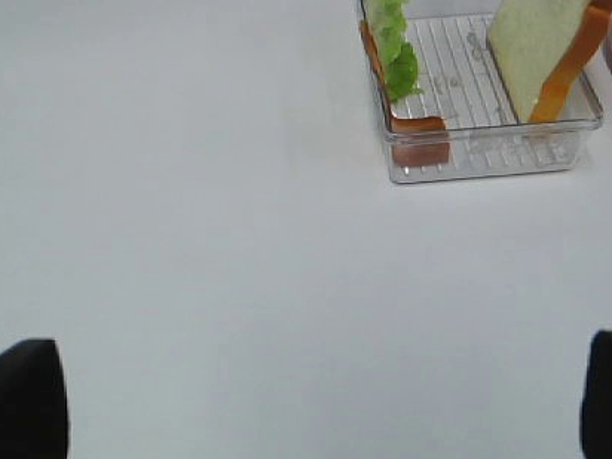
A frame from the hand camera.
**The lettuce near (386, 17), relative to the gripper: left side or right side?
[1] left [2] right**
2

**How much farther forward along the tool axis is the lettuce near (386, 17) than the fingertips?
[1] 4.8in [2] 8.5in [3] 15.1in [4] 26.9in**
3

